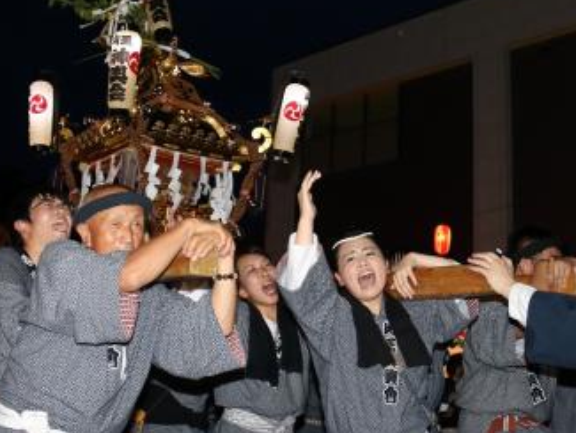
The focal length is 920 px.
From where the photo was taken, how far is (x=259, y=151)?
29.5 feet

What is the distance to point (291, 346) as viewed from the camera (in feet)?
17.6

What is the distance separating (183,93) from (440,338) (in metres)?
4.65

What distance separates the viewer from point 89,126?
27.9 ft

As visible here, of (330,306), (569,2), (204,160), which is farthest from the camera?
(569,2)

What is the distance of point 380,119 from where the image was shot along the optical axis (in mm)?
23051

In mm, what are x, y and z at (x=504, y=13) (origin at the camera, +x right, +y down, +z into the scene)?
(4572, -4298, 19956)

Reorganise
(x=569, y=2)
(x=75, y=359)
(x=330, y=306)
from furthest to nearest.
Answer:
1. (x=569, y=2)
2. (x=330, y=306)
3. (x=75, y=359)

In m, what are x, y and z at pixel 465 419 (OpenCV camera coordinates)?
(0.95, 1.09, 4.96)

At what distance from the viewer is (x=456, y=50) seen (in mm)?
20790

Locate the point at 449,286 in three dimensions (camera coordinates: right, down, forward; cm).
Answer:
(72, 32, 416)

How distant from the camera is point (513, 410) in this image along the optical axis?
4859mm

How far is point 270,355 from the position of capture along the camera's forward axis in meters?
5.04

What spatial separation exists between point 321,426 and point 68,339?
459 cm

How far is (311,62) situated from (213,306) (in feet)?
68.1

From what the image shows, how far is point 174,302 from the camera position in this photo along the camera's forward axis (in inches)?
144

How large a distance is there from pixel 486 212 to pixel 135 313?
678 inches

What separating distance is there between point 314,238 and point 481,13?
57.1 feet

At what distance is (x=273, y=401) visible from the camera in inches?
198

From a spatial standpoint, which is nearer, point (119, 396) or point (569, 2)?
point (119, 396)

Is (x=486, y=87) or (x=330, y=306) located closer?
(x=330, y=306)

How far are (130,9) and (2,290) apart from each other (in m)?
4.85

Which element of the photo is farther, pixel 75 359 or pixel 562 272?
pixel 562 272
